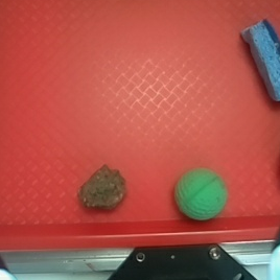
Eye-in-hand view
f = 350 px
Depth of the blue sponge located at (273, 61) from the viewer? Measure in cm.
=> ~27.3 cm.
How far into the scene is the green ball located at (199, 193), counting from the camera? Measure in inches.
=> ~10.3 in.
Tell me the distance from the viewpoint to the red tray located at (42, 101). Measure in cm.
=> ~29.9 cm.
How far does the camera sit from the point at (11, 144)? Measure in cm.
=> ~29.6 cm.
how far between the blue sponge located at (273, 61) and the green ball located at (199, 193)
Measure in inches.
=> ~4.8 in.
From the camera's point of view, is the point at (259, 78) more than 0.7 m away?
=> No.
